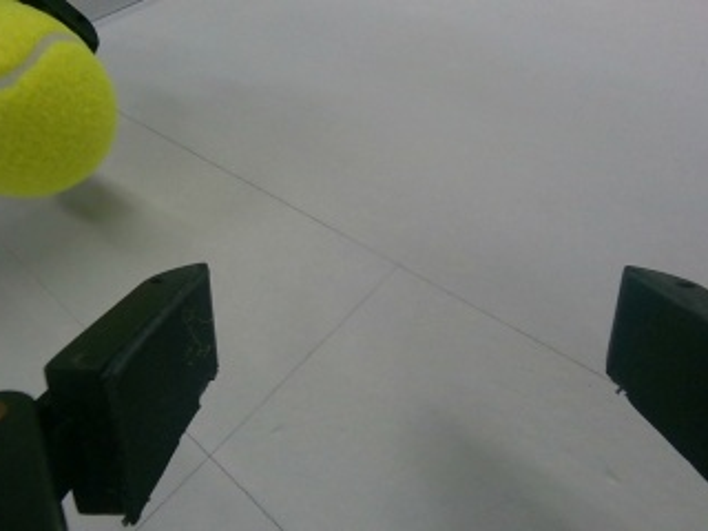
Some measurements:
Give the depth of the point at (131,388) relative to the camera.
Depth: 2.6 inches.
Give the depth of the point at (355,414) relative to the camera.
Depth: 5.8 inches.
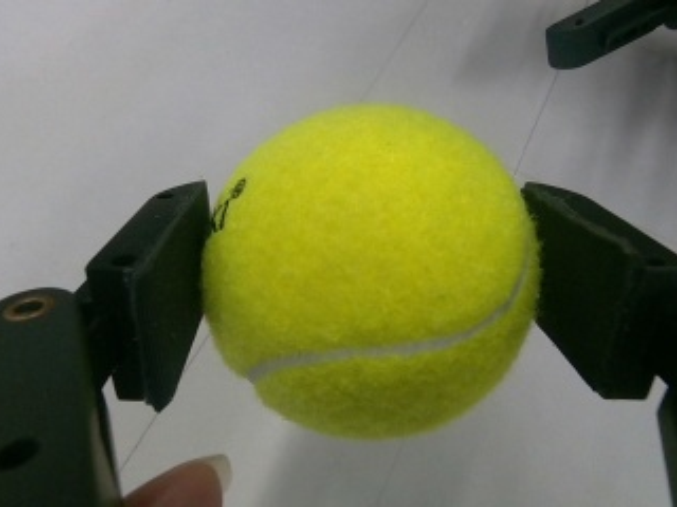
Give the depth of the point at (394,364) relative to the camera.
Depth: 3.2 inches.
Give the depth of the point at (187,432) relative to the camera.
Depth: 7.0 inches.
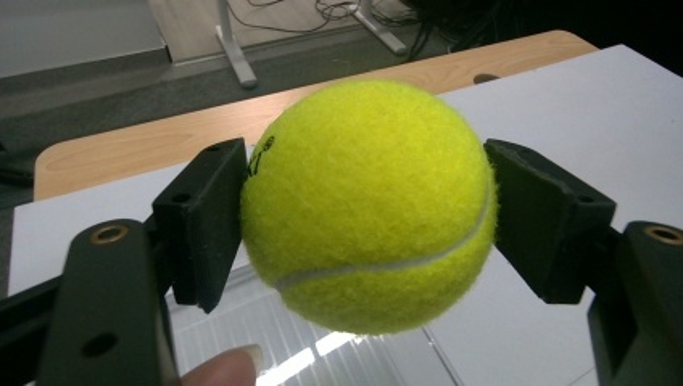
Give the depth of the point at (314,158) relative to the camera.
Depth: 3.3 inches.
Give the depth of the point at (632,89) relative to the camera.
Depth: 18.7 inches.
